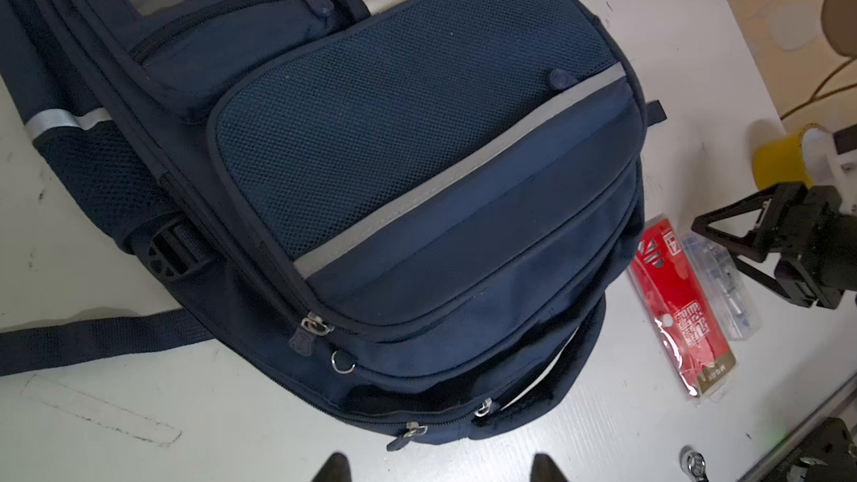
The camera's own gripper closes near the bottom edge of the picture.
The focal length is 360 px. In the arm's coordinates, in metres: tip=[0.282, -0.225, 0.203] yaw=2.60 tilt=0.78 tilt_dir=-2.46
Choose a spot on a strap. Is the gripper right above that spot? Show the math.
Strap: at (50, 347)
Spot straight below the gripper: (375, 417)
Error right in the picture ≈ -0.189 m
Error up in the picture ≈ 0.039 m
Picture right, in the arm's axes = (cos(yaw), sin(yaw)) = (cos(2.60), sin(2.60)) = (-0.857, 0.516)
Picture up, in the arm's axes = (-sin(yaw), cos(yaw)) = (-0.516, -0.857)
Move = error right × picture right + error up × picture up = -0.189 × (-0.857, 0.516) + 0.039 × (-0.516, -0.857) = (0.142, -0.131) m
Target = tip + move = (0.282, -0.225) + (0.142, -0.131) = (0.424, -0.356) m
Distance to move = √(0.142² + (-0.131)²) = 0.193 m
Lined up (within 0.02 m)? 0.193 ≥ 0.02, so no
